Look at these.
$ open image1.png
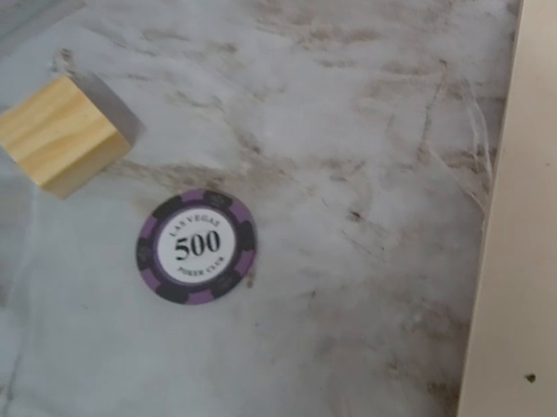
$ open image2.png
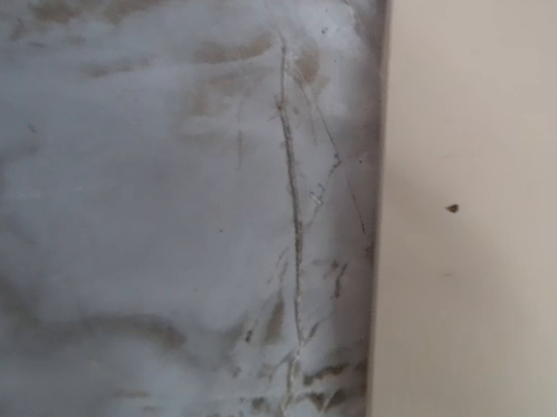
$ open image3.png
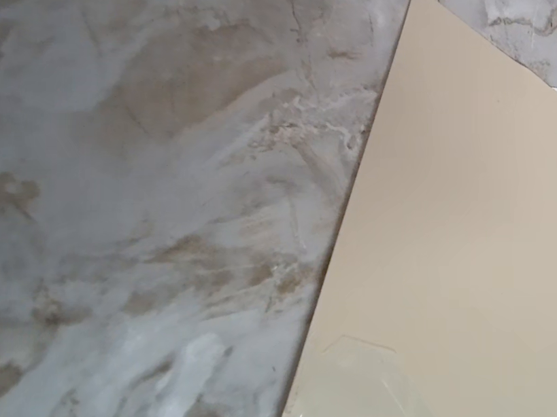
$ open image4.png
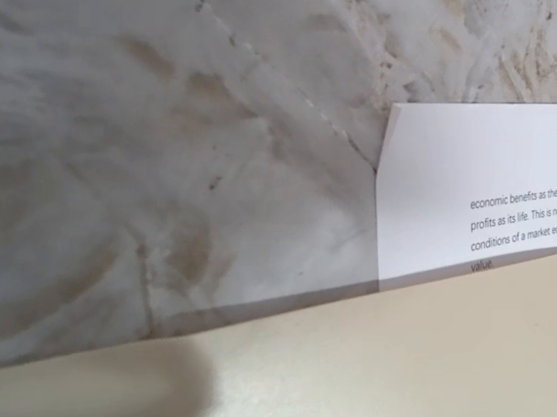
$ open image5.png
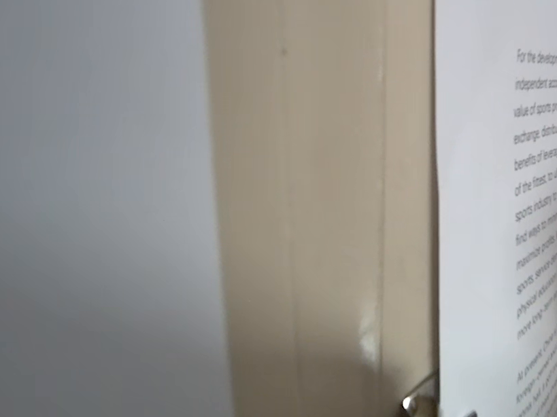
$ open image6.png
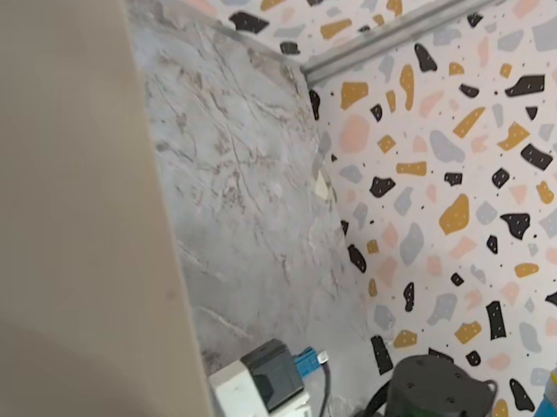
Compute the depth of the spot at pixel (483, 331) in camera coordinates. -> Roughly 64.0 cm.
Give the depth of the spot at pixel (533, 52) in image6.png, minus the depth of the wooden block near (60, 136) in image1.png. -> 39.3 cm.
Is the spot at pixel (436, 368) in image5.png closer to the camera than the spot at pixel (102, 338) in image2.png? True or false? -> True.
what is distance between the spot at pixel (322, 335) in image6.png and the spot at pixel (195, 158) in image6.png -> Roughly 24.1 cm.
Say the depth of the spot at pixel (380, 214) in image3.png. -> Roughly 18.7 cm.
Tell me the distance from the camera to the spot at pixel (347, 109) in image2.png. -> Roughly 16.3 cm.
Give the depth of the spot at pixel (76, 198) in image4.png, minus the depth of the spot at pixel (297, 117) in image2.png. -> -4.9 cm.
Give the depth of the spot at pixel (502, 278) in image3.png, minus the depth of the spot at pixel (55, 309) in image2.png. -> 8.4 cm.
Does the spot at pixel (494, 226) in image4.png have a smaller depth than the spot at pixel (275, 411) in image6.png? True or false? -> True.
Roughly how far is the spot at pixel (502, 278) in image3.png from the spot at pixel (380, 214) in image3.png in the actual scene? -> Roughly 7.5 cm.
